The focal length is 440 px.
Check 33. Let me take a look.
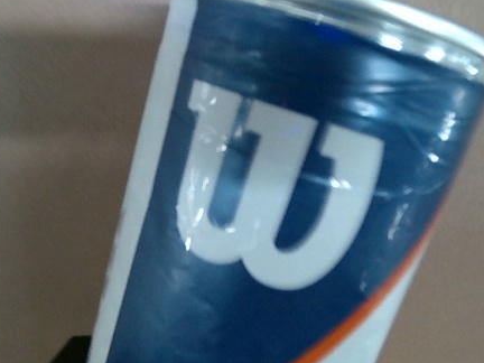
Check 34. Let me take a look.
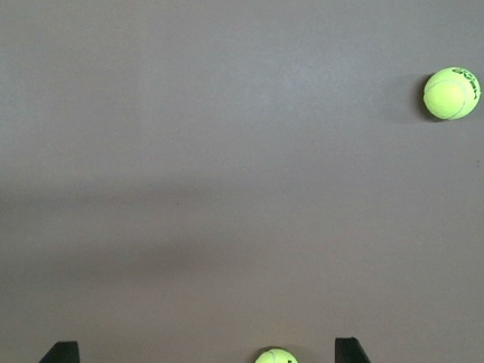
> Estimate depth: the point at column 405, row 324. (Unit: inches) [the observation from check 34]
That's 25.6 inches.
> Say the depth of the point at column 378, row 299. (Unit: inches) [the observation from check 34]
Depth: 25.3 inches.
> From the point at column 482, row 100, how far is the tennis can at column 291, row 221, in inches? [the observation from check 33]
Roughly 2.7 inches in a straight line.
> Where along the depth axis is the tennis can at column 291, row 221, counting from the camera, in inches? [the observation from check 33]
3.8 inches from the camera.
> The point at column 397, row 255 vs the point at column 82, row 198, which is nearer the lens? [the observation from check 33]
Looks like the point at column 397, row 255.
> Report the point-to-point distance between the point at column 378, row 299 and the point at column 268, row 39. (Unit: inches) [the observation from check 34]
16.0 inches
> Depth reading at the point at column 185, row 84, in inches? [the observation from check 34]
Its depth is about 23.2 inches.
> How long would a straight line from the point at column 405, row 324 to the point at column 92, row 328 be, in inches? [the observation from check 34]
Best guess: 18.4 inches.
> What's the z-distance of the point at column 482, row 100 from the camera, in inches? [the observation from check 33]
That's 4.8 inches.
